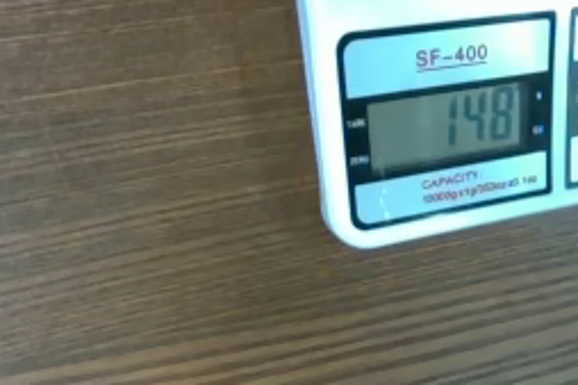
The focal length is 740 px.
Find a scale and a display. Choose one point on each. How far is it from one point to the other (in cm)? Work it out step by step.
Scale: at (526, 37), depth ≈ 21.3 cm
Display: at (431, 128), depth ≈ 21.2 cm
Gap across the image ≈ 3.9 cm
Depth gap = 21.3 - 21.2 = 0.1 cm
Distance = √(gap across the image² + depth gap²) = √(3.9² + 0.1²) = 3.9 cm
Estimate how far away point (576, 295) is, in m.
0.268
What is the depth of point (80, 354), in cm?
20.9
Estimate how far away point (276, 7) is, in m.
0.206
